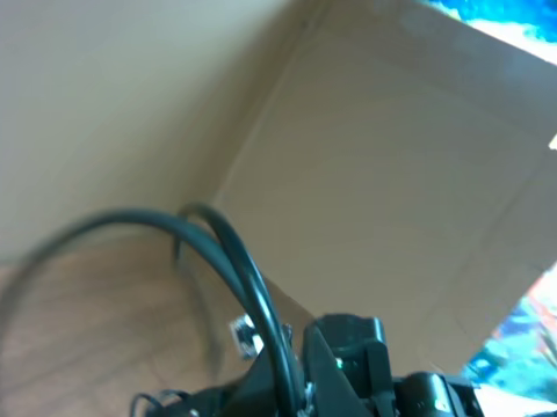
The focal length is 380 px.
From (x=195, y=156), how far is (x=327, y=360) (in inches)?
35.34

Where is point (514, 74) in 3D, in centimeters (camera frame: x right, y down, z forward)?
(50.6, -28.7, 77.1)

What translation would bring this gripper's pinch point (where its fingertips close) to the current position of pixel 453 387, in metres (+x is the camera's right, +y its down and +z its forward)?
(0.154, 0.129, 0.236)

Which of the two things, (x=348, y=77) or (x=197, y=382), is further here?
(x=348, y=77)

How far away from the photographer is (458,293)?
854 millimetres

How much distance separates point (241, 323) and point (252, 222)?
701 mm

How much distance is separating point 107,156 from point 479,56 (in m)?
0.801

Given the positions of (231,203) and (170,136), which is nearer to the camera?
(170,136)

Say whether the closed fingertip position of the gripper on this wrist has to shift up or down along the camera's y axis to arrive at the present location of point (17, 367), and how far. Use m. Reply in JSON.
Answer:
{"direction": "down", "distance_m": 0.183}

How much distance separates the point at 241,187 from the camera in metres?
1.083

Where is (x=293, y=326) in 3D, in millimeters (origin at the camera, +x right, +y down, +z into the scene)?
(37, 291, 927)

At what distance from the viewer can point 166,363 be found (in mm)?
650

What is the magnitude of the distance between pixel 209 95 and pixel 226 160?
0.240 meters

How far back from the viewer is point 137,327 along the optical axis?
0.686 meters

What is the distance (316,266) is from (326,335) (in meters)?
0.689

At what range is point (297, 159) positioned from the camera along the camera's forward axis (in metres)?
1.002

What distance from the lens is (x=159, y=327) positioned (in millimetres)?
713

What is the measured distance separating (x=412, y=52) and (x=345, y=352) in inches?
30.78

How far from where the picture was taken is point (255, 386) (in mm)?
63

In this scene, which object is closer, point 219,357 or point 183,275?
point 219,357

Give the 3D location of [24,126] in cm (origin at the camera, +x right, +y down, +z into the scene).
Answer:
(-37.0, -12.0, 56.8)

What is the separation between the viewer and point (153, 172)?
84.0cm

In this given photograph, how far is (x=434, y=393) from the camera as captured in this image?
32.0 cm

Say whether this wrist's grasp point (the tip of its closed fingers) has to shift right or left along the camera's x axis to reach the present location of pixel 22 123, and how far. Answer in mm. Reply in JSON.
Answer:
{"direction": "left", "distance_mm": 375}

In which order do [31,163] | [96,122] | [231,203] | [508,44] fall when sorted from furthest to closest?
[231,203], [508,44], [96,122], [31,163]

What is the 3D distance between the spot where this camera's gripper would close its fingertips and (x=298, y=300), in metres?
0.968

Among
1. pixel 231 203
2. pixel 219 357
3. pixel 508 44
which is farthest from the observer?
pixel 231 203
